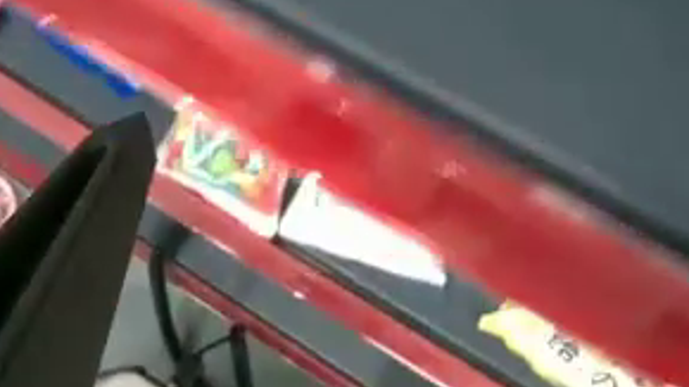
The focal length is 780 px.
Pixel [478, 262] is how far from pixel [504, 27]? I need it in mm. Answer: 65 mm
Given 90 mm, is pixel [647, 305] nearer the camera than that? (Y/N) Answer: N
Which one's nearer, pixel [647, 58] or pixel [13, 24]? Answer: Pixel [647, 58]
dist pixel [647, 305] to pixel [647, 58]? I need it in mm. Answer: 66 mm
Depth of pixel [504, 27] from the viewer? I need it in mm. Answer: 211 mm
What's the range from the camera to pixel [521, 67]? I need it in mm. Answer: 206 mm
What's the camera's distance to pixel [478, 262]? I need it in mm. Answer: 210 mm
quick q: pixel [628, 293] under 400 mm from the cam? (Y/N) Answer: Y
